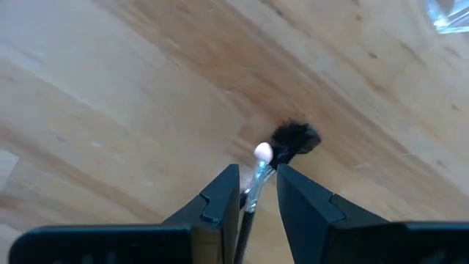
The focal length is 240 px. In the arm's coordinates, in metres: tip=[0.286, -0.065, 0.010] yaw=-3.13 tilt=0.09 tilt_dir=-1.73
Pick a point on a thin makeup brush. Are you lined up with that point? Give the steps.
Thin makeup brush: at (258, 168)
Where the gripper would land: (256, 155)
Offset right in the image ≈ 0.001 m
Offset up in the image ≈ -0.009 m
Image right, in the arm's axes = (cos(yaw), sin(yaw)) = (cos(-3.13), sin(-3.13)) = (-1.000, -0.012)
Image up, in the arm's axes = (-sin(yaw), cos(yaw)) = (0.012, -1.000)
Move = offset right × image right + offset up × image up = 0.001 × (-1.000, -0.012) + (-0.009) × (0.012, -1.000) = (-0.001, 0.009) m
Goal = tip + move = (0.286, -0.065) + (-0.001, 0.009) = (0.285, -0.056) m
Distance to move = √((-0.001)² + 0.009²) = 0.009 m
Lined up (within 0.02 m)? 0.009 < 0.02, so yes
